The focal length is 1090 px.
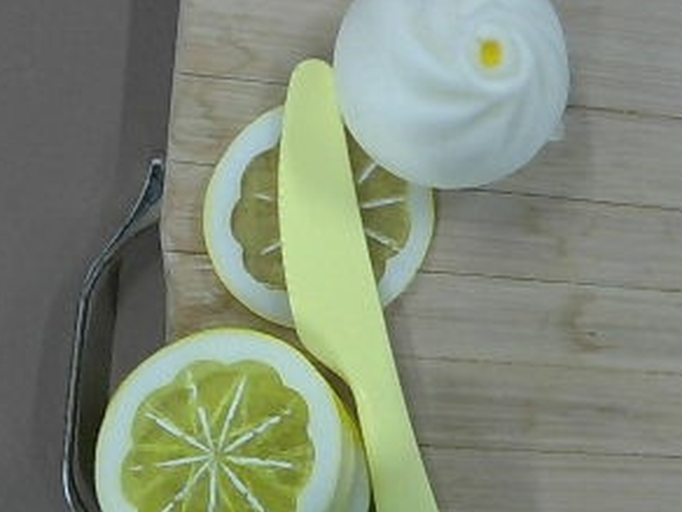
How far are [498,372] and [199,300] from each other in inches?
3.14

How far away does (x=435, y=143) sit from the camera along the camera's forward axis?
248mm

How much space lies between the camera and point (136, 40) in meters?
0.281

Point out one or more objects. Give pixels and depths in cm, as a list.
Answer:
- yellow knife (351, 309): 26.9 cm

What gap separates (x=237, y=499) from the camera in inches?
10.19

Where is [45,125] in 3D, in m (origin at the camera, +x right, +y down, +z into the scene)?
(-0.076, -0.033, 0.278)

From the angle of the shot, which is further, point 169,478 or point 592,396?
point 592,396

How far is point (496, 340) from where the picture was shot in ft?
0.937

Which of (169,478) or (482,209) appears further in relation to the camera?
(482,209)

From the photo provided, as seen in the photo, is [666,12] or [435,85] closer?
[435,85]

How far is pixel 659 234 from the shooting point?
0.293m

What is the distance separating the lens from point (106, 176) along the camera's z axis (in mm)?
281

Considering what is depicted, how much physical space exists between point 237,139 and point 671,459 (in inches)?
5.67

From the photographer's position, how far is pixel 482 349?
0.285m

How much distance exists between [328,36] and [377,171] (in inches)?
1.45

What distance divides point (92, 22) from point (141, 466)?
11.2 centimetres

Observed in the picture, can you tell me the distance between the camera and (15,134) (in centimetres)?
27.6

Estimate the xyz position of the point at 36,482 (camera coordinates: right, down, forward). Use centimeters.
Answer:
(-7.6, 5.6, 28.1)
